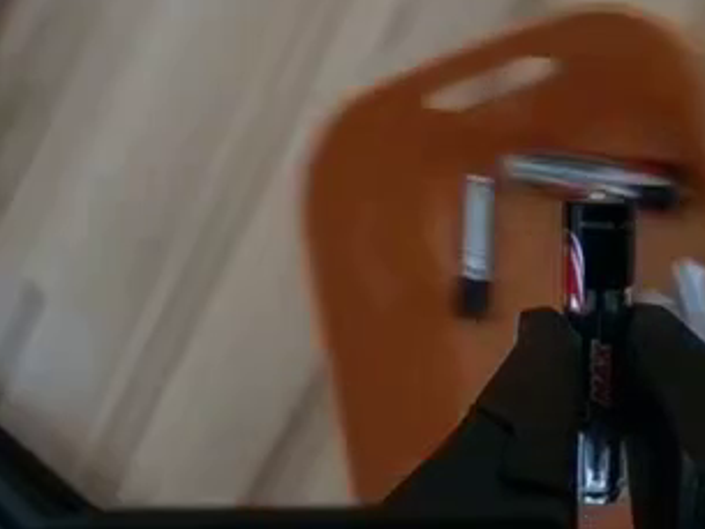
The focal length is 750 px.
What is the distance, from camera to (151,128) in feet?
1.00

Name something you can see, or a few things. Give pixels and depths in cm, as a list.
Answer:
- dark battery [597, 338]: 8.9 cm

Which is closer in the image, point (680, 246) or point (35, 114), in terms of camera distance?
point (680, 246)

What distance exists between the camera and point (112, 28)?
0.32m

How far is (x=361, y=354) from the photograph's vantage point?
7.72 inches

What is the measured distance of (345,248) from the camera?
0.20 metres

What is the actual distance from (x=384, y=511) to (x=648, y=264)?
0.19 m

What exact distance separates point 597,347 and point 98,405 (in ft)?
0.84

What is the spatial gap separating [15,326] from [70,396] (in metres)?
0.04

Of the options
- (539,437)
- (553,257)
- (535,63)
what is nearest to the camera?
(539,437)

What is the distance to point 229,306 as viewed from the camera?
0.28 m

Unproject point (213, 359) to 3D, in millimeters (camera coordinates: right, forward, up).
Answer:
(-47, 282, -33)

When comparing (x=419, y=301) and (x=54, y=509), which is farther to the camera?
(x=54, y=509)

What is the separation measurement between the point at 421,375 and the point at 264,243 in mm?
86

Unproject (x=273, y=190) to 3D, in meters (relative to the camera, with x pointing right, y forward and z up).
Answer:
(-0.027, 0.275, 0.027)

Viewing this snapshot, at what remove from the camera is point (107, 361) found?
30.8cm

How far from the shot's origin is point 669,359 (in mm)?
80

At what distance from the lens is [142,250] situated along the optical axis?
30.3cm
